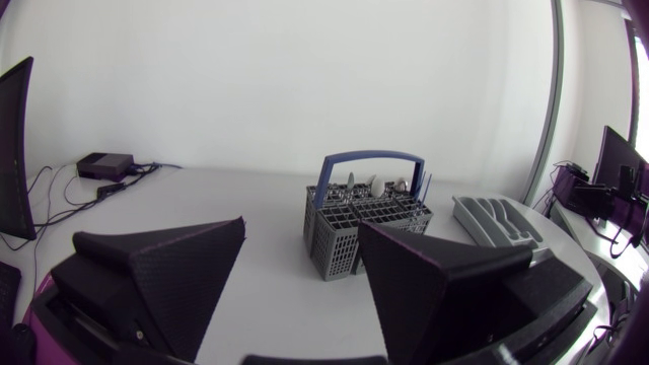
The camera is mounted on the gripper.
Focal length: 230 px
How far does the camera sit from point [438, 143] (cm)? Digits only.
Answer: 81.7
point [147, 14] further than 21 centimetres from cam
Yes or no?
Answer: Yes.
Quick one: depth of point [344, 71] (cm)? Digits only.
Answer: 67.7
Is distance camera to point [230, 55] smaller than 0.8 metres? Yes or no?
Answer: Yes.
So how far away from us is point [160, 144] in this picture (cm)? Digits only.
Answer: 68.4
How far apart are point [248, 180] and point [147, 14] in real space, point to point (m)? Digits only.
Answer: 0.698
